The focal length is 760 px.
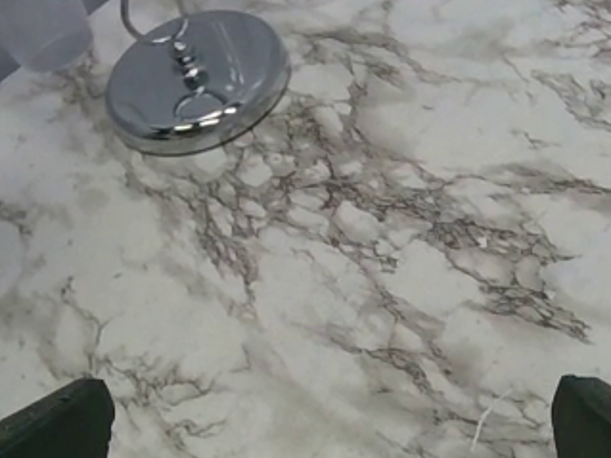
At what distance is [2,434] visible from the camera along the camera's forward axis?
0.110 metres

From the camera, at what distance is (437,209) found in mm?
476

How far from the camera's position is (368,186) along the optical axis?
504 millimetres

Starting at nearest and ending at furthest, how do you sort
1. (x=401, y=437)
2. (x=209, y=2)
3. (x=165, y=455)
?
1. (x=401, y=437)
2. (x=165, y=455)
3. (x=209, y=2)

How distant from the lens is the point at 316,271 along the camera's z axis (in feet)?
1.545

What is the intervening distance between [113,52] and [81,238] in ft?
0.674

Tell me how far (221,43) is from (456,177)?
0.233 m

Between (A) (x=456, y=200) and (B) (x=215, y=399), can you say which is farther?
(A) (x=456, y=200)

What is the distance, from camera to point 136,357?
466mm

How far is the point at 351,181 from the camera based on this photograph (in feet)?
1.675

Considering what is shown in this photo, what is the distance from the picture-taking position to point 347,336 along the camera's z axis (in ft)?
1.429

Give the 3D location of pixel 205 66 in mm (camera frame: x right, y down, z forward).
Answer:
(-75, -123, 597)

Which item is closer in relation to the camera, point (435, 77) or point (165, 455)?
point (165, 455)

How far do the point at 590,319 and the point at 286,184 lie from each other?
0.223m

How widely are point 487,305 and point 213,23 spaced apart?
0.340 m

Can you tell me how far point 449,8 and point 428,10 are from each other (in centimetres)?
1.7

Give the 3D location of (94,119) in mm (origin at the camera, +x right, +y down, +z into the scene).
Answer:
(-167, -86, 625)

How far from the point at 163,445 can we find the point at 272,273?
0.125m

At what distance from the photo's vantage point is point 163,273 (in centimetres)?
50.3

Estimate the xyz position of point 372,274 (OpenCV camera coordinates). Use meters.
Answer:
(0.041, 0.028, 0.457)

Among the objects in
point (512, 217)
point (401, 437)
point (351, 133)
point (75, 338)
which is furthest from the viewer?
point (351, 133)

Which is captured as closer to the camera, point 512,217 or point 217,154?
point 512,217

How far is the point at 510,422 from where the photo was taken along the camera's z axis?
1.233ft
